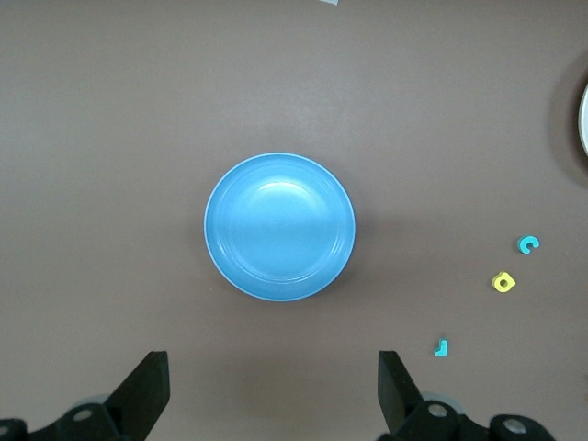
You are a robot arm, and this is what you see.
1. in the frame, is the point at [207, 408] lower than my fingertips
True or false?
true
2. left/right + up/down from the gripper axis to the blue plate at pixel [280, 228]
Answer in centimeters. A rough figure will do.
left: 1 centimeter / up: 3 centimeters
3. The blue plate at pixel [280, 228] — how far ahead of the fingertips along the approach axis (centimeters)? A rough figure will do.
about 32 centimeters
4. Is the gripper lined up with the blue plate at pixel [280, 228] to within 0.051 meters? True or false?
true
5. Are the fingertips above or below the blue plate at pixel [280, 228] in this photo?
below
